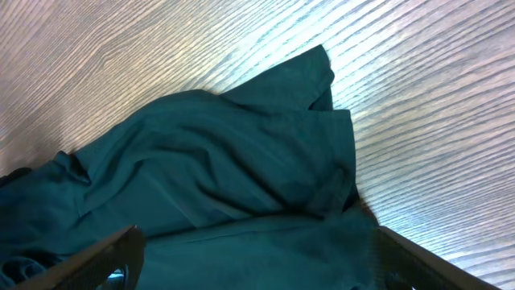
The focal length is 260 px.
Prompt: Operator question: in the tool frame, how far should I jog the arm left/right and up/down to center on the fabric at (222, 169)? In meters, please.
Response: Left 0.039 m / down 0.081 m.

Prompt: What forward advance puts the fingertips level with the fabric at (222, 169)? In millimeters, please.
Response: 191 mm.

